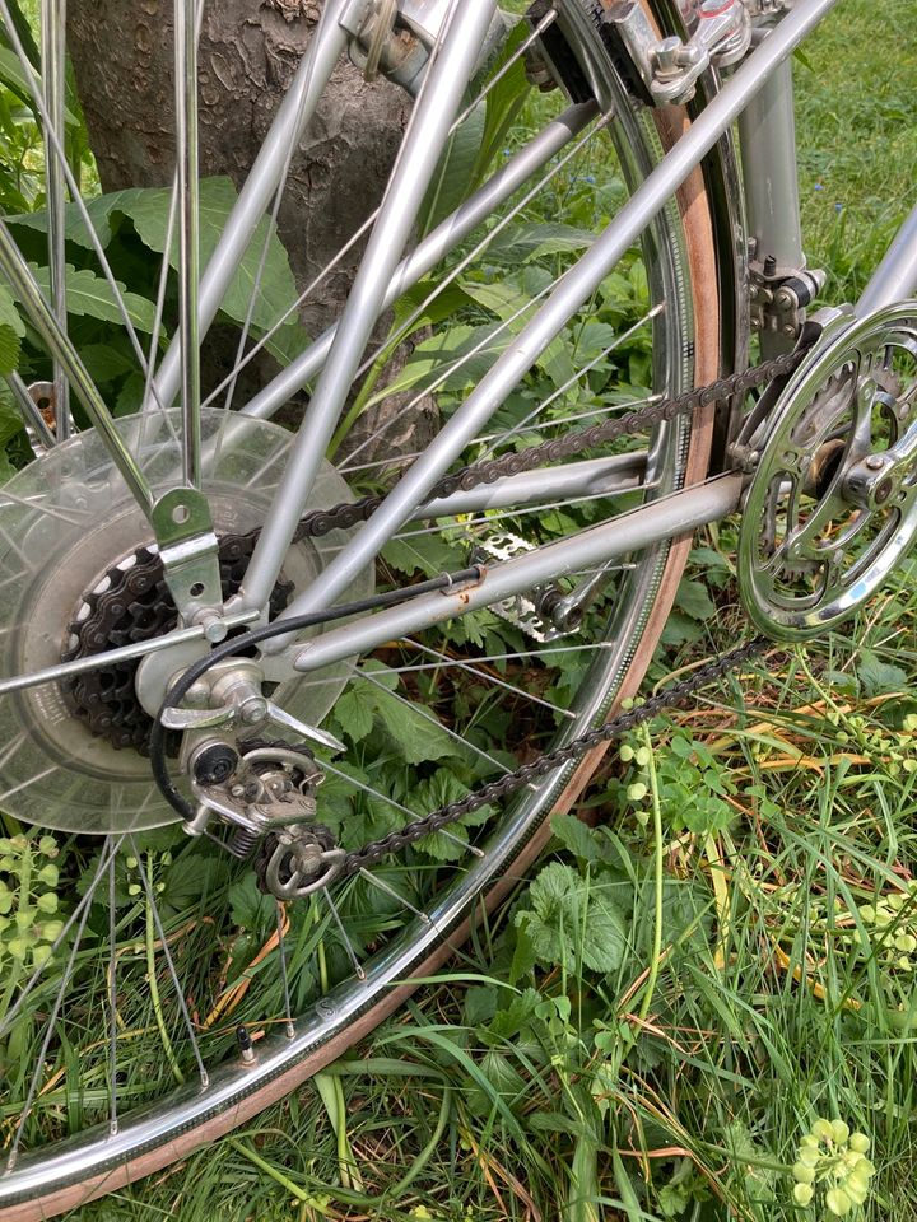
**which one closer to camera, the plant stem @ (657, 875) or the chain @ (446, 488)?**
the chain

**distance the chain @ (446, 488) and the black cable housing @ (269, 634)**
154mm

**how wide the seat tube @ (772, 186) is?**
34mm

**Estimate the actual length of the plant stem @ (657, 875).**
200mm

